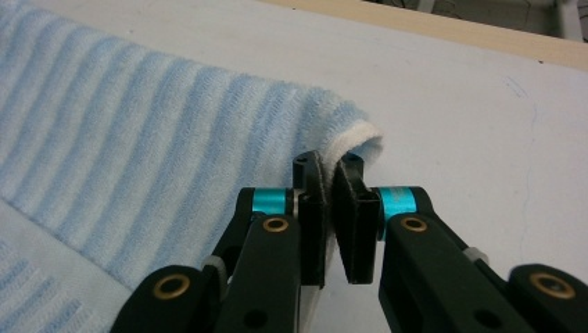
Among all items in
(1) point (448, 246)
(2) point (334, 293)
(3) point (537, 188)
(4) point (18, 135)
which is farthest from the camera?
(4) point (18, 135)

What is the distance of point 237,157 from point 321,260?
0.186 feet

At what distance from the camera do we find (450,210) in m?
0.149

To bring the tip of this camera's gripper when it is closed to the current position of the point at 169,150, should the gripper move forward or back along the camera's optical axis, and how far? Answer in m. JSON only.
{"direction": "forward", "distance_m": 0.024}

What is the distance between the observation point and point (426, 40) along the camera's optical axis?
23.5 cm

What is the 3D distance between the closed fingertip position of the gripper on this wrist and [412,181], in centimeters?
7.2

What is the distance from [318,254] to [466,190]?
113mm

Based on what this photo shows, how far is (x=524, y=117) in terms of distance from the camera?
18.2 centimetres

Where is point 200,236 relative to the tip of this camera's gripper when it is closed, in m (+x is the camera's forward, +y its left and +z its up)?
(-0.001, 0.043, -0.020)

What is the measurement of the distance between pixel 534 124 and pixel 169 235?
20.9cm

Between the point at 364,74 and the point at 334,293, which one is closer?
the point at 334,293

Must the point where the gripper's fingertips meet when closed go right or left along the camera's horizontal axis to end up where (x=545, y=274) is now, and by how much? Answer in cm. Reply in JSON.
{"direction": "right", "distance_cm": 3.6}

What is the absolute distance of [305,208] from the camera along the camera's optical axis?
7.7cm

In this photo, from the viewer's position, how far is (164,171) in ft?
0.434

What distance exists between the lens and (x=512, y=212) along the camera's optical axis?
14.6 centimetres

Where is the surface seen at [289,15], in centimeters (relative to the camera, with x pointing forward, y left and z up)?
(26.9, 0.4, 13.4)

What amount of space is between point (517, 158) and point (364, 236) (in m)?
0.138

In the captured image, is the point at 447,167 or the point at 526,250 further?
the point at 447,167

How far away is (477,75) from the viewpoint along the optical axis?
0.207 m

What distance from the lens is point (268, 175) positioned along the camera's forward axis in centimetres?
11.2

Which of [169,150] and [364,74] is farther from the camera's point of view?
[364,74]

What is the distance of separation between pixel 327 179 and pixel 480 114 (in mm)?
143

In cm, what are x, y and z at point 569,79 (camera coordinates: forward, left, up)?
(20.0, -18.4, 5.8)

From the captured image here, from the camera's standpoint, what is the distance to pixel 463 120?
0.184 m

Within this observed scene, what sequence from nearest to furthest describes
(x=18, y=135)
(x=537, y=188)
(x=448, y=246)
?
(x=448, y=246) < (x=537, y=188) < (x=18, y=135)

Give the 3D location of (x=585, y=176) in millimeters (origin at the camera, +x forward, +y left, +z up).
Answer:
(156, -152, -6)
